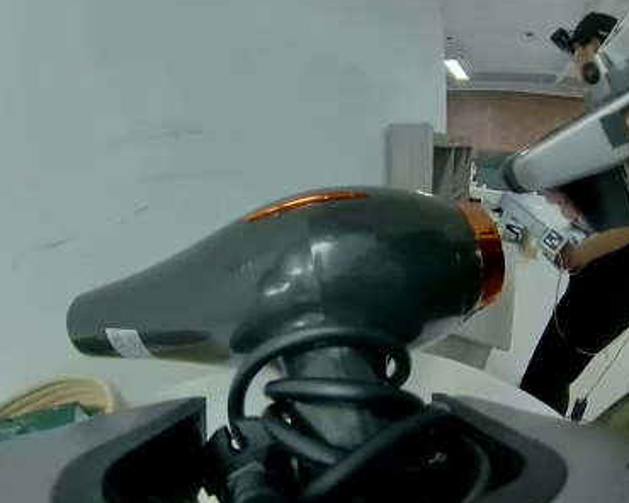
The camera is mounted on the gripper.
Estimate how far from the lens point (300, 136) is.
A: 18.4in B: 57.7in C: 26.9in D: 39.4in
Answer: A
Estimate how far from the lens point (90, 169) is.
A: 9.0in B: 18.4in C: 2.1in D: 4.4in
Answer: A
Estimate how far from the lens point (529, 277) is.
A: 153.5in B: 81.4in C: 43.1in
Answer: B
Estimate how far from the lens point (536, 126) is.
A: 140.6in B: 40.0in C: 21.3in D: 75.0in
Answer: A
